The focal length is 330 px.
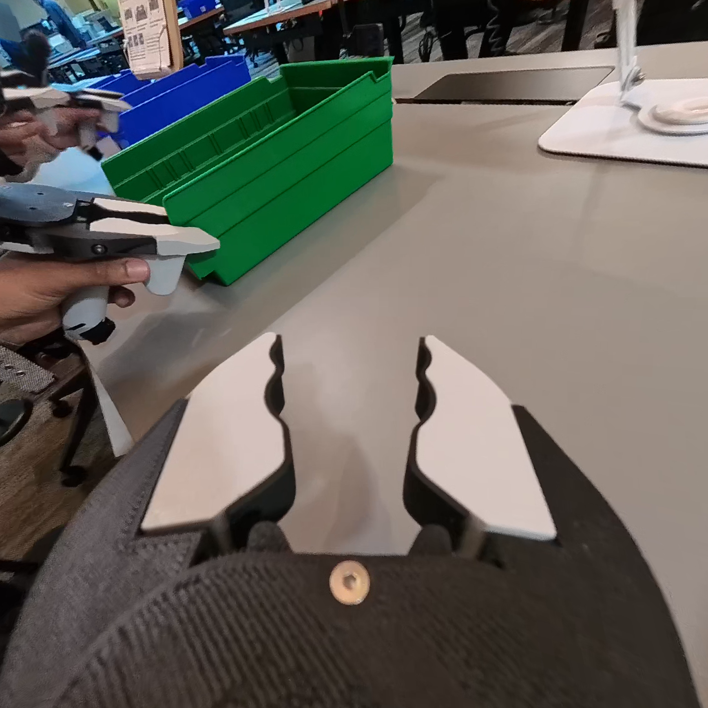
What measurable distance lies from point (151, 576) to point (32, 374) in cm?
30.1

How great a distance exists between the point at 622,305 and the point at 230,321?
30.9 centimetres

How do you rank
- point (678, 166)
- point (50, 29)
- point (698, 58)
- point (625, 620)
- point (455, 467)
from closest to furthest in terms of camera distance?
point (625, 620), point (455, 467), point (678, 166), point (698, 58), point (50, 29)

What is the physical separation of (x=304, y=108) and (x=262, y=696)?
1.922 feet

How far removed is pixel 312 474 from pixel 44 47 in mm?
815

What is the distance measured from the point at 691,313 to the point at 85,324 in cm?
45.2

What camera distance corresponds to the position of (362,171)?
0.389 m

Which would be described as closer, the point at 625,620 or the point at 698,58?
the point at 625,620

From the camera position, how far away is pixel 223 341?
29.5 cm

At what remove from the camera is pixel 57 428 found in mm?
1308

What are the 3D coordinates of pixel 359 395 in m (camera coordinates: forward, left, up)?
(0.226, -0.004, -0.029)

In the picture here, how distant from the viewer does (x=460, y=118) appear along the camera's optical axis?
45.4 cm

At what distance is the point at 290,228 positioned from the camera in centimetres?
36.0

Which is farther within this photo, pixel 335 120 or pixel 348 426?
pixel 335 120

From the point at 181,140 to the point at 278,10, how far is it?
2.496 metres

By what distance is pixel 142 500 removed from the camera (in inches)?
2.57

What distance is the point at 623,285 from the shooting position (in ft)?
0.745

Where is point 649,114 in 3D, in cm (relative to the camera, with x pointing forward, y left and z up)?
(33.0, -29.4, 23.9)

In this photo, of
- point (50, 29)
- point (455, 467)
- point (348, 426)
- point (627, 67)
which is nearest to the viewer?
point (455, 467)

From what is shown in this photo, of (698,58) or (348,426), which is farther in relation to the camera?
(698,58)

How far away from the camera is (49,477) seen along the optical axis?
1.168 meters

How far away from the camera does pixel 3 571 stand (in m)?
0.707

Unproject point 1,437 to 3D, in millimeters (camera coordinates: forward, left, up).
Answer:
(1298, 1403, -332)
